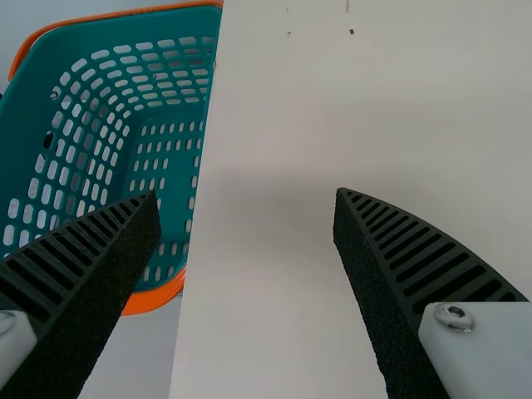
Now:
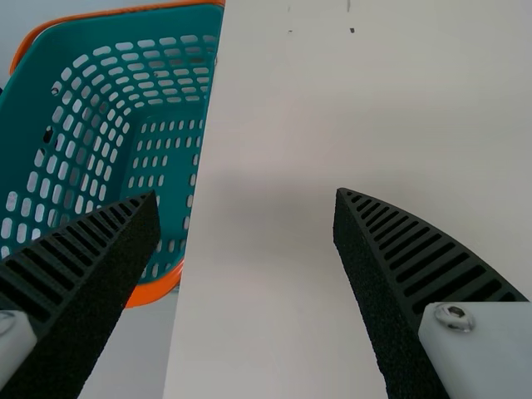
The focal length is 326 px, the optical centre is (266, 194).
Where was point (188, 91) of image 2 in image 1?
[187, 92]
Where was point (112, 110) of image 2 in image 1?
[112, 113]
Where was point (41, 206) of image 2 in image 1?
[43, 212]
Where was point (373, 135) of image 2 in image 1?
[375, 136]
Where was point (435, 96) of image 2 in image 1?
[437, 96]
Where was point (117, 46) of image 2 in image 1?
[115, 49]
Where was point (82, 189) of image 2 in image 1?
[84, 194]
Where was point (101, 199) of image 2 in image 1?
[103, 204]
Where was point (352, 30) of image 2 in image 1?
[351, 31]
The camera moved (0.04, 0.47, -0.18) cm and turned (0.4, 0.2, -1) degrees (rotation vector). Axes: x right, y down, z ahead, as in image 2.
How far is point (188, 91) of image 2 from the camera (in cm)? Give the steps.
Same point in image 1: (187, 92)
Lens distortion: small
Corrected for the turn = (187, 92) rotated by (-0.4, -0.2, 1) degrees = (188, 93)
Parallax in y = 93 − 91 = 2 px, too small to triangulate
Estimated depth ≈ 54.7 cm
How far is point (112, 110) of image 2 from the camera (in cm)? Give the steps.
Same point in image 1: (112, 113)
Lens distortion: small
Corrected for the turn = (112, 113) rotated by (-0.4, -0.2, 1) degrees = (112, 113)
Parallax in y = 113 − 110 = 3 px, too small to triangulate
Estimated depth ≈ 53.3 cm
